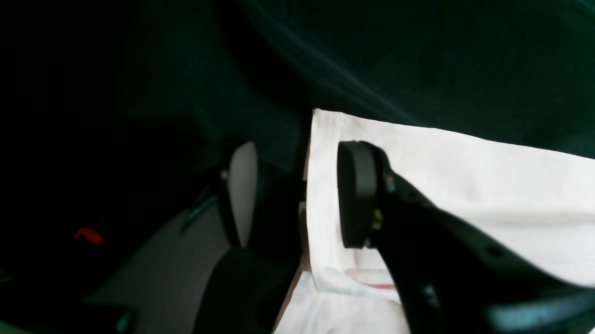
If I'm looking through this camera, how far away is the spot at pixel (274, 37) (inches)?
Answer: About 9.0 in
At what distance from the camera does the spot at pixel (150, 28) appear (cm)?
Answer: About 22.9 cm
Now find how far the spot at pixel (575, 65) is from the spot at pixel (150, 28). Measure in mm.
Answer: About 374 mm
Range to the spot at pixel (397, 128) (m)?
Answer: About 0.214 m
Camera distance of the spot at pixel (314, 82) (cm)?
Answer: About 22.6 cm
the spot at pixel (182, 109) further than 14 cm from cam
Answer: Yes
